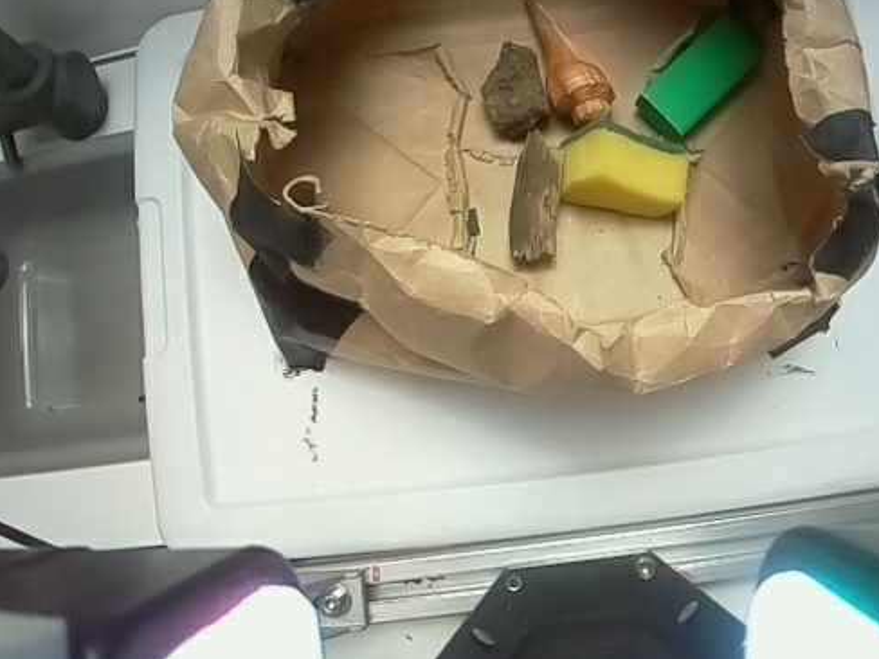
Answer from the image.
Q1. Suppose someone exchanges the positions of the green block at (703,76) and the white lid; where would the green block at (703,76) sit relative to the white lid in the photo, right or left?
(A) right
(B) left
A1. (B)

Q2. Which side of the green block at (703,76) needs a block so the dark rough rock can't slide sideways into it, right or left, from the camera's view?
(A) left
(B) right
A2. (A)

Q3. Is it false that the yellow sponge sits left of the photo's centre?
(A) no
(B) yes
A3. (B)

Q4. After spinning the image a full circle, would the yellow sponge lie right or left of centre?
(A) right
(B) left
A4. (A)

